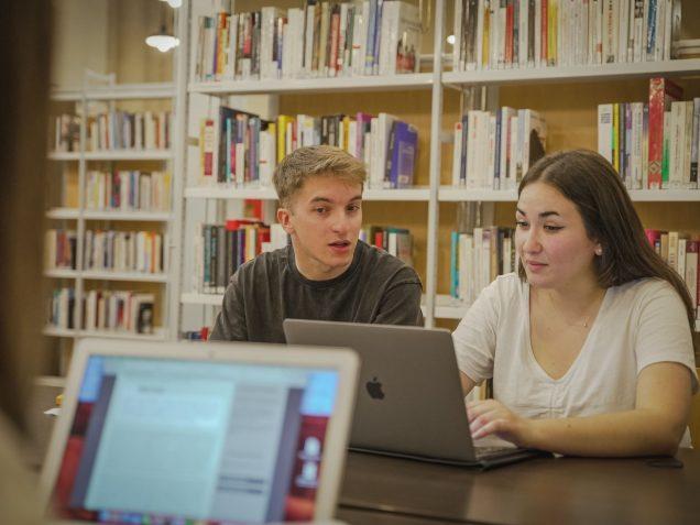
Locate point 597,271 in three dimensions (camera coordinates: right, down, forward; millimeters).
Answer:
(543, 19, 2074)

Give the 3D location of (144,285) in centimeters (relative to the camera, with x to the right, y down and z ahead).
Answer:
(-142, 16, 654)

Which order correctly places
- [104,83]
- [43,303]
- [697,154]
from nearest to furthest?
[43,303] → [697,154] → [104,83]

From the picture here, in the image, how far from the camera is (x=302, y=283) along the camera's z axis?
242 centimetres

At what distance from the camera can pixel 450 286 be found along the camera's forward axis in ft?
11.8

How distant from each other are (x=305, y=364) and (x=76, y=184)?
6.04m

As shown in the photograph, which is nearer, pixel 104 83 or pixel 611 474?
pixel 611 474

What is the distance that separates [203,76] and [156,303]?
290 cm

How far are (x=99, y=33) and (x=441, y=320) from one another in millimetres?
4339

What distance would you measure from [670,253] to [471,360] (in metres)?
1.28

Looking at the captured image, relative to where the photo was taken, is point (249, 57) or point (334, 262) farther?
point (249, 57)

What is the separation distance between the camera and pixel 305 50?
3646 mm

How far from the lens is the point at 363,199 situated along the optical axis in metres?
3.60

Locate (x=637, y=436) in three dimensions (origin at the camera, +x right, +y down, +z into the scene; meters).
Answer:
(0.50, 0.30, 1.65)

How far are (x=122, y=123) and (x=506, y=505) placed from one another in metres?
5.60

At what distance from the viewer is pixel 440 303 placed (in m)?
3.46

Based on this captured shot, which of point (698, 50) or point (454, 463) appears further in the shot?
point (698, 50)

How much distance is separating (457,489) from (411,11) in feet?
8.30

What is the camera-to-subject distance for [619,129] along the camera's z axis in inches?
124

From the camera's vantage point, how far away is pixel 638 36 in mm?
3129

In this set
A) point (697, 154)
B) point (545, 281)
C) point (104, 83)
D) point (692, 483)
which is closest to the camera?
point (692, 483)

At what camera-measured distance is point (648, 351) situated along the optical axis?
189 cm

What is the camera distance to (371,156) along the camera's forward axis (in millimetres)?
3531
